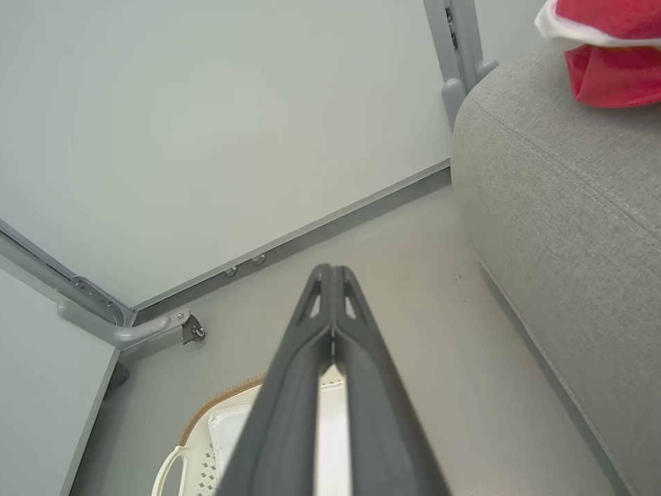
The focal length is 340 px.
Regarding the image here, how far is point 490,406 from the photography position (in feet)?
1.560

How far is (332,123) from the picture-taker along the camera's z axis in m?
0.714

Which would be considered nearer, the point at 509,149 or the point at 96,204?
the point at 509,149

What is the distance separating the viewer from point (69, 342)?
0.763 metres

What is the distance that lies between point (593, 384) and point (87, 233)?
99.8 centimetres

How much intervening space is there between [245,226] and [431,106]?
49.6 centimetres

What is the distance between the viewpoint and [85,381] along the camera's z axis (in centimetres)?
75.7

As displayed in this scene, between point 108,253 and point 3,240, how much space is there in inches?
8.57

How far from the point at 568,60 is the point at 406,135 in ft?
1.581

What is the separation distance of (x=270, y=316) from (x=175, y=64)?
1.815ft

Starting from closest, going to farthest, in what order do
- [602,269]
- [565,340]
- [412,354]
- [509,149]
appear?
[602,269] → [565,340] → [509,149] → [412,354]

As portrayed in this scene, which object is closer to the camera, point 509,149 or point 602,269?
point 602,269

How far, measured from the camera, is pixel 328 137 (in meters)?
0.732

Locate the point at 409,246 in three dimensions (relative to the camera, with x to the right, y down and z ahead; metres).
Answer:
(0.177, -0.003, 0.771)

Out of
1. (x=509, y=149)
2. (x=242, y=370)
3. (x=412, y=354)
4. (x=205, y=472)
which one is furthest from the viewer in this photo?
(x=242, y=370)

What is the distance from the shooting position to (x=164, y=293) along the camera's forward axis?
970mm

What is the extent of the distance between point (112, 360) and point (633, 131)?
106.4cm

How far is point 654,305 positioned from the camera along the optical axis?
0.194 m

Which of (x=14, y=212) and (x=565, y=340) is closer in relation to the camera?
(x=565, y=340)

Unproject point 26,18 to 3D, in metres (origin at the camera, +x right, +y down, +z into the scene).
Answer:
(-0.500, -0.380, 0.541)

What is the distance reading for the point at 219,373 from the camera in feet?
2.513

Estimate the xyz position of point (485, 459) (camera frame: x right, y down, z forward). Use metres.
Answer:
(0.209, 0.283, 0.432)

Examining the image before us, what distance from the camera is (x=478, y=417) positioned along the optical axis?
0.473 meters
